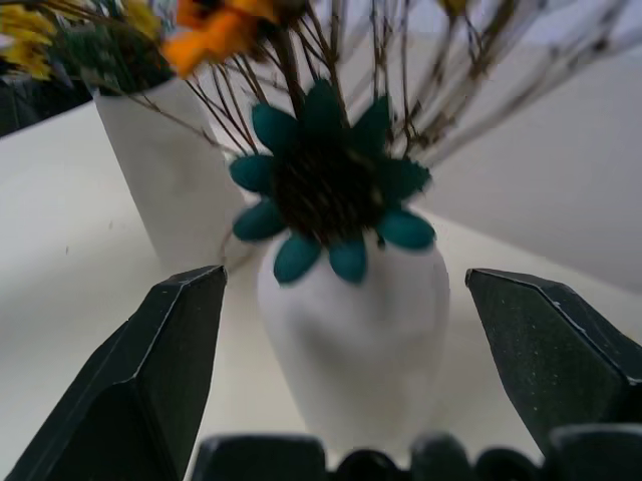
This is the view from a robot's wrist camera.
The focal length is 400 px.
**Looking from the camera, how much further away is point (92, 51) than the rounded vase at (351, 331) in centimetres? A rough figure will do.**
approximately 9cm

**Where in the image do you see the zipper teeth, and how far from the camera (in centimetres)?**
I can't spot any zipper teeth.

**Please compute the straight-line distance between point (596, 401) and point (186, 460). Report lengths in centimetres. A rough figure will do.**
approximately 7cm

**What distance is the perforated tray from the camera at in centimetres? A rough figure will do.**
The camera can't see the perforated tray from here.

**Point (343, 374) closer than 30cm to the lens?**
yes

